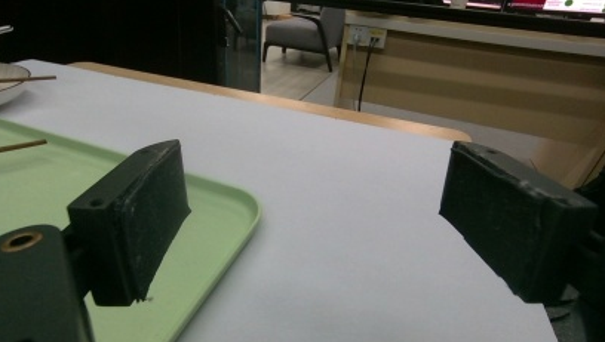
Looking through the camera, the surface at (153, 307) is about 18.6 centimeters away.
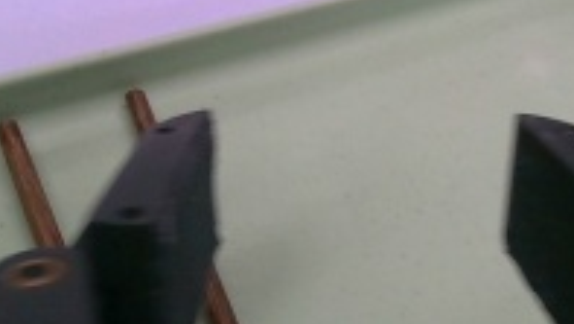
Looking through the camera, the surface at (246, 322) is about 12.8 centimeters away.
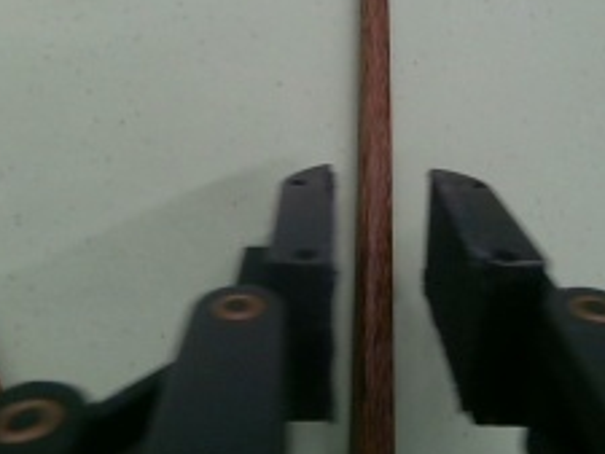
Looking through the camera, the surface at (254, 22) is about 12.8 centimeters away.
